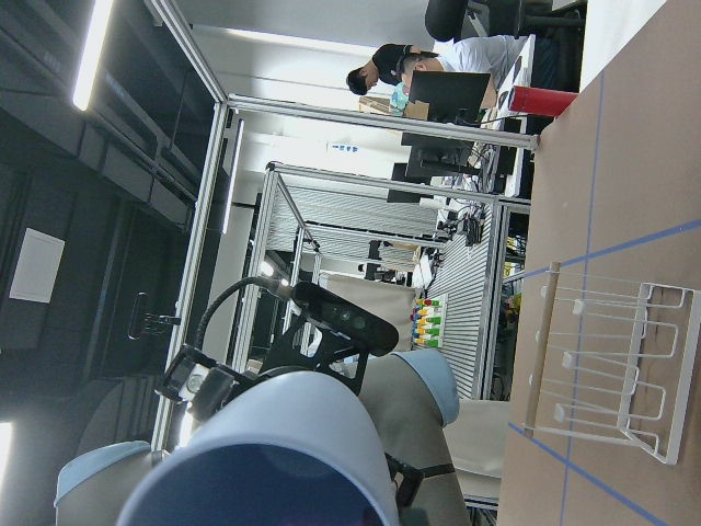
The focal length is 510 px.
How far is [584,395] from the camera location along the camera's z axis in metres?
0.925

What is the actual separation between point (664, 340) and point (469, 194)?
129.7 centimetres

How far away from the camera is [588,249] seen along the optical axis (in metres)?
1.006

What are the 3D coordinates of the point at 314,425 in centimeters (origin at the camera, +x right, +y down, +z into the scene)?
(-1.1, 5.3, 16.2)

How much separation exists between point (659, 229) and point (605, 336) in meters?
0.216

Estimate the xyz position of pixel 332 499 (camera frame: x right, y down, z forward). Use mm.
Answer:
(-8, 108, 230)

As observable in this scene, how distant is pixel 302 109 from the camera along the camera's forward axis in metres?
1.441

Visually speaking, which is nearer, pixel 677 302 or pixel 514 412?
pixel 677 302

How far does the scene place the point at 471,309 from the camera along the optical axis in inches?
80.59

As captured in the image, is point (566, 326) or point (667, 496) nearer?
point (667, 496)

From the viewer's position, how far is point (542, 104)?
126.7 cm

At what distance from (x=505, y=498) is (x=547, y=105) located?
99.2 cm

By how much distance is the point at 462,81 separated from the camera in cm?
205.5

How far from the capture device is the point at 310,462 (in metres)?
0.238

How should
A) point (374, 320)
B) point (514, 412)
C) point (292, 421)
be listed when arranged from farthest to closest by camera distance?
point (514, 412) > point (374, 320) > point (292, 421)

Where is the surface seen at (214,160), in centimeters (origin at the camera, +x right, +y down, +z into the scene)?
(-38.5, -28.4, 142.5)

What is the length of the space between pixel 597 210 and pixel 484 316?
3.091 ft

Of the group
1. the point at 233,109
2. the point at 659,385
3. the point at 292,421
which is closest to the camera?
the point at 292,421

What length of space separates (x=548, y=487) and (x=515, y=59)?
79.52 inches

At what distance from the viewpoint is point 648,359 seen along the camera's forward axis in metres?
0.737

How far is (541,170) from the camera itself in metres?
1.370

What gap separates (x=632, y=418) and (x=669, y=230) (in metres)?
0.283

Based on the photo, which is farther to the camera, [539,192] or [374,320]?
[539,192]
